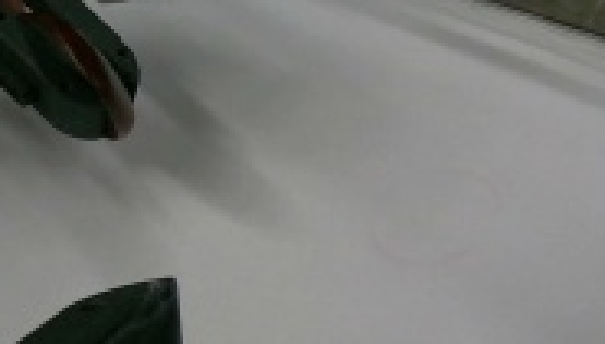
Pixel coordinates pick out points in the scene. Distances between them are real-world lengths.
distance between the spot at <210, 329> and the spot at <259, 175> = 6.4 centimeters
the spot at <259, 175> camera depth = 25.1 centimeters
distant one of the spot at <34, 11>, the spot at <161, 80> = The spot at <161, 80>
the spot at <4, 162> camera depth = 31.4 centimeters
